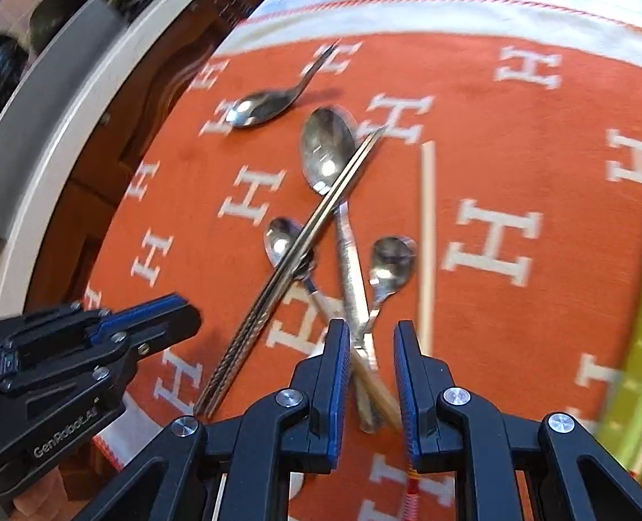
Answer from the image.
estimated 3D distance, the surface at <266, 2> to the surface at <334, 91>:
306 millimeters.
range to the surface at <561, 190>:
160 millimeters.
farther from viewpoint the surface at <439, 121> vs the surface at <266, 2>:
The surface at <266, 2>.
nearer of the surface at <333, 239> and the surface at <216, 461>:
The surface at <216, 461>.
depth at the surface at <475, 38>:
222 millimeters.
